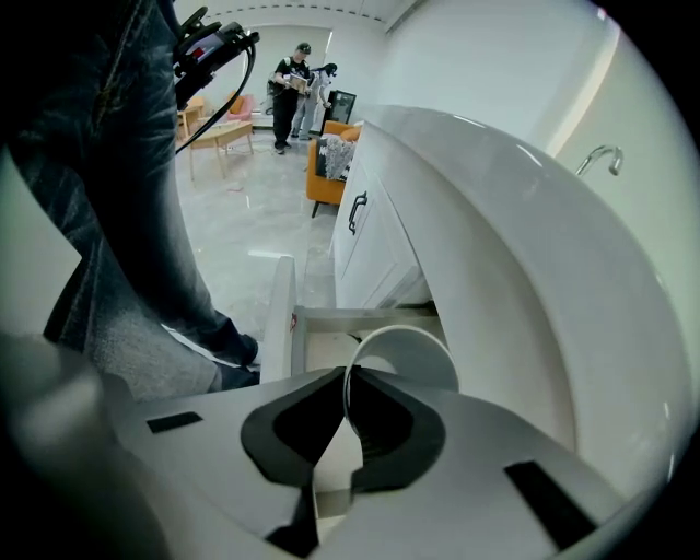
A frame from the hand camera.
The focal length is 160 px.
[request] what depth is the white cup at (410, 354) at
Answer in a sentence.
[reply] It's about 12.2 cm away.
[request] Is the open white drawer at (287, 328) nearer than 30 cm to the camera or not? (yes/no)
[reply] Yes
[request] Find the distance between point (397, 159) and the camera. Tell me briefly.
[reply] About 23.8 cm.
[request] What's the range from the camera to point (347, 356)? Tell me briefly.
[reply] Around 23.8 cm.
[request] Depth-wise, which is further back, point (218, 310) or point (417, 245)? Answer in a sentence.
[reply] It's point (218, 310).
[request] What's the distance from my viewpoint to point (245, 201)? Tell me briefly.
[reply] 114.7 cm or so.
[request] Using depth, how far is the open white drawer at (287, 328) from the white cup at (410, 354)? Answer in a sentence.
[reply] I get 10.3 cm.
